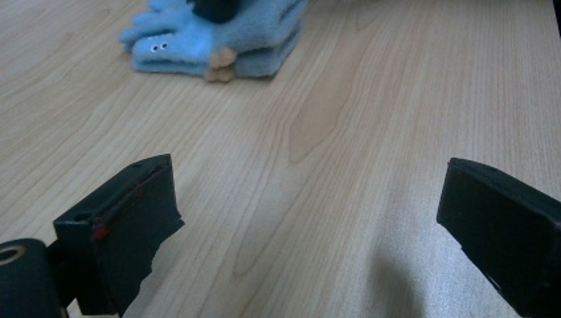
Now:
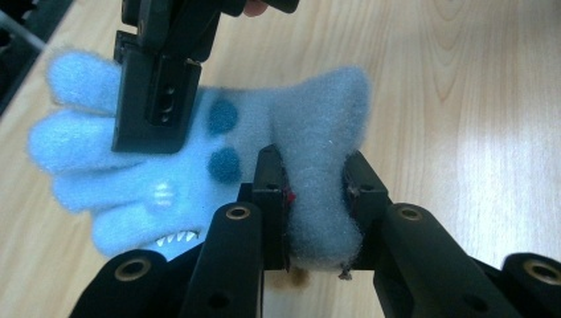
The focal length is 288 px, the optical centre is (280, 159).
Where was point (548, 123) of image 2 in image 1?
[445, 60]
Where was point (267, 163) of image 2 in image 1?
moved
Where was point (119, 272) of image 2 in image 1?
on the gripper
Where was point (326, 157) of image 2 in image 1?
moved
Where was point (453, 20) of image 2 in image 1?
out of view
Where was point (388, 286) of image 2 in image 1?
on the gripper
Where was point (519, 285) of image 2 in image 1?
on the gripper
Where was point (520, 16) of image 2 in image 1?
out of view
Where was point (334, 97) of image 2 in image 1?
moved
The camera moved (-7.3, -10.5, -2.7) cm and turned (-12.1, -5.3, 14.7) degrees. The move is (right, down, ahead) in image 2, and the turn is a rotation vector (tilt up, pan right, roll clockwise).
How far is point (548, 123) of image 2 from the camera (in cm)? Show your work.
Match in image 1: (445, 60)
Lens distortion: small
Without the rotation = (445, 60) rotated by (12.1, 5.3, -14.7) degrees = (460, -75)
Parallax in y = -75 - 123 = -198 px
Pixels from centre = -75 - 159 = -234 px
Depth = (focal length * move down - pixels from centre * move ahead) / parallax = (288 * (-10.5) - (-234) * (-2.7)) / (-198) = (-3024 - 631.8) / (-198) = -3655.8 / (-198) = 18.5 cm
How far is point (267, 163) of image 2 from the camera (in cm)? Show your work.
Match in image 1: it moved, so can't triangulate
Depth by eye: about 8.4 cm
